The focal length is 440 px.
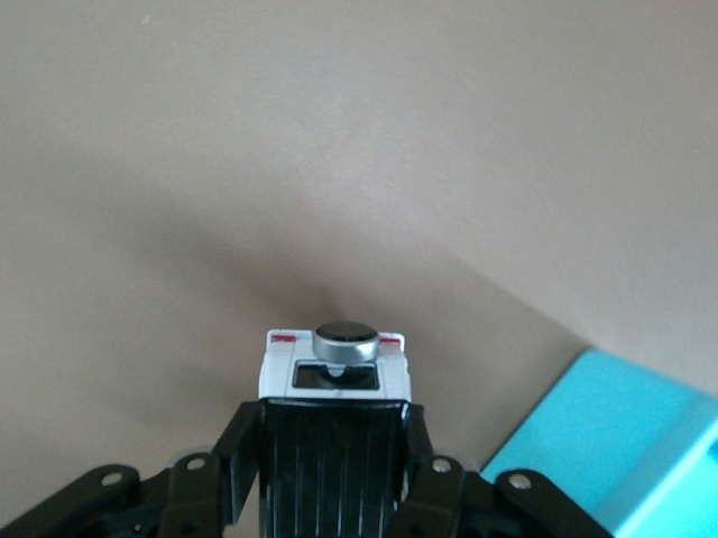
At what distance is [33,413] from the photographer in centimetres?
25.4

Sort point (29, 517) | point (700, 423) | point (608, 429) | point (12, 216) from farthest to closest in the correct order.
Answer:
1. point (12, 216)
2. point (608, 429)
3. point (700, 423)
4. point (29, 517)

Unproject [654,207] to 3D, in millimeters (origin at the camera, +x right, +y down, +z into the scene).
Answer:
(178, -38, 261)

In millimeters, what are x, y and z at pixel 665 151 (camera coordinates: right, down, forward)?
(181, -71, 256)

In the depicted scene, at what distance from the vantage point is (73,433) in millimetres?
257

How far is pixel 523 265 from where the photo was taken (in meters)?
0.261

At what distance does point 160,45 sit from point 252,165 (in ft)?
0.252

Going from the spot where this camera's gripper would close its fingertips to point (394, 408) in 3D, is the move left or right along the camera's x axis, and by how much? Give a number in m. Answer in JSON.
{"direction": "right", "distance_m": 0.020}

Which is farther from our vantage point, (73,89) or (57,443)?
(57,443)

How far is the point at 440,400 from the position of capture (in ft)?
0.889

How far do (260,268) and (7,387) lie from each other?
0.536 ft

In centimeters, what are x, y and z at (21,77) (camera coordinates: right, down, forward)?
(-17.7, -10.1, 22.4)

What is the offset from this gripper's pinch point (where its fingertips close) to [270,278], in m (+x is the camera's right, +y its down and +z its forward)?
(-0.041, -0.055, 0.087)

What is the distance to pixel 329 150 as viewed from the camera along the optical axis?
0.241 metres

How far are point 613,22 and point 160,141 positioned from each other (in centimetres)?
26.0

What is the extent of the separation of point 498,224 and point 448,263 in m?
0.038

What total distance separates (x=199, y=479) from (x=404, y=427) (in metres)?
0.060

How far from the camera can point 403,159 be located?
0.805 ft

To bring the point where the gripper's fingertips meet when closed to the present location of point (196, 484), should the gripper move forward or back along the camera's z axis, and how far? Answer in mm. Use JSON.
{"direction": "back", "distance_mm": 56}

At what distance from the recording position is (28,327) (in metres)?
0.245

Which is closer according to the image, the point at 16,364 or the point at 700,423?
the point at 700,423

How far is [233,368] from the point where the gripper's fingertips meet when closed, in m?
0.114

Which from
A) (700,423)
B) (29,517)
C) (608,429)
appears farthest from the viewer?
(608,429)

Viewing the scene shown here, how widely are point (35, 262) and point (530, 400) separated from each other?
304 millimetres

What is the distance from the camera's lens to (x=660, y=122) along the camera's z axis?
25.3cm

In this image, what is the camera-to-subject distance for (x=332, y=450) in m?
0.129
